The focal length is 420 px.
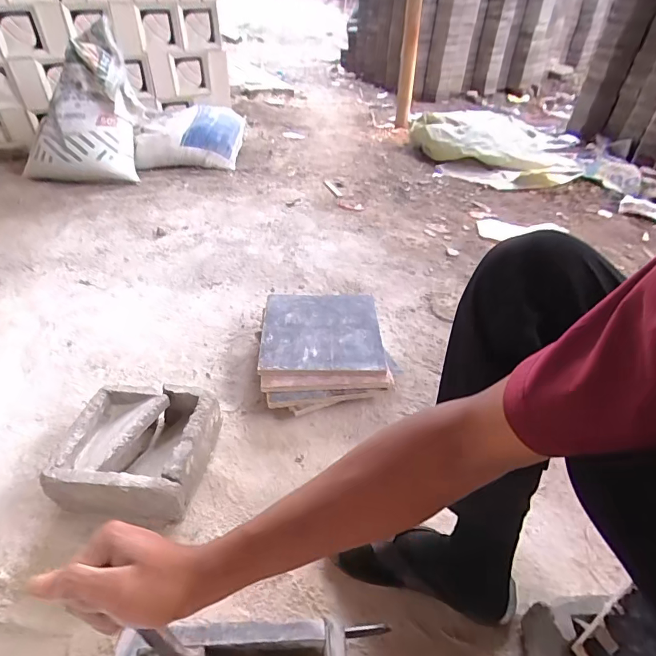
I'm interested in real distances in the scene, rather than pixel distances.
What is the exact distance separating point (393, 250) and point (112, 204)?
0.964 metres

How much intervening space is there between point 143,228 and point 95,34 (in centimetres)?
63.2

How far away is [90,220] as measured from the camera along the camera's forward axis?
4.425 ft

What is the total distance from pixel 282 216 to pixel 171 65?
37.06 inches

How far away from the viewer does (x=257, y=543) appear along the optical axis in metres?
0.329

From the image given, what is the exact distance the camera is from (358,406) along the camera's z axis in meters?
0.849

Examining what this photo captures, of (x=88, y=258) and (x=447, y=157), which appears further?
(x=447, y=157)

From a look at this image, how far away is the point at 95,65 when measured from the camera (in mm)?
1351

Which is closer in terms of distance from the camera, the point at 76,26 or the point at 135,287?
the point at 135,287

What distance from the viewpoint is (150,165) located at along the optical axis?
168.3 cm

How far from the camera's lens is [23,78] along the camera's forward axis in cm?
166.2

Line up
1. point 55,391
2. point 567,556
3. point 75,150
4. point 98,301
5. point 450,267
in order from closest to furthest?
point 567,556 → point 55,391 → point 98,301 → point 450,267 → point 75,150

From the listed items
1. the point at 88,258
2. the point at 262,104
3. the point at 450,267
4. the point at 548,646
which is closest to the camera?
the point at 548,646

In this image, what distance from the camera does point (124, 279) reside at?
1118 millimetres

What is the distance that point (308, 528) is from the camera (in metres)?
0.337

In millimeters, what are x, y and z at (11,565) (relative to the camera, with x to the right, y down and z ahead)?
(-449, 337, 584)

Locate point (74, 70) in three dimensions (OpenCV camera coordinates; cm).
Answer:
(-83.0, -84.0, 137.7)

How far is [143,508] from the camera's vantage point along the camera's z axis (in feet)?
2.083

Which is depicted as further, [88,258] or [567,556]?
[88,258]

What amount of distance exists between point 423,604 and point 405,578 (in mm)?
65

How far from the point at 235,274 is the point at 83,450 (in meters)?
0.654

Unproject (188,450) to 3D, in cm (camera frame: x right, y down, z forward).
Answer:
(-21.8, 19.0, 64.8)

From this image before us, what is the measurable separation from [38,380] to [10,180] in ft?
3.911
